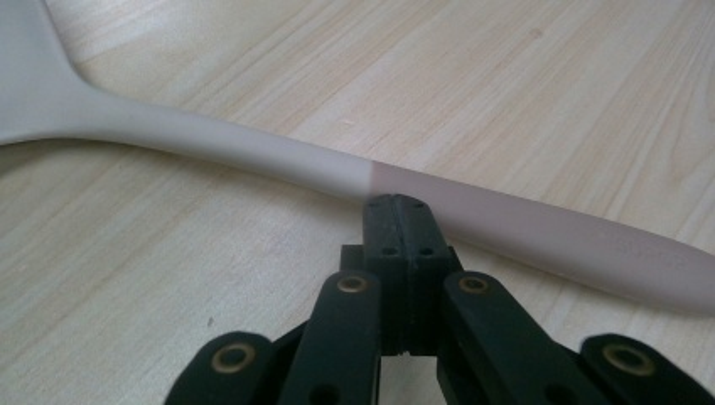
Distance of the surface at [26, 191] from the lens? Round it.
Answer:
~11 centimeters
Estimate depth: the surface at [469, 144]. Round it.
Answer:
~14 centimeters
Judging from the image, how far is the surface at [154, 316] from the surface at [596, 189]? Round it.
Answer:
~16 centimeters
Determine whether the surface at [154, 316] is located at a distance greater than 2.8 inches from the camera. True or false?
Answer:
True
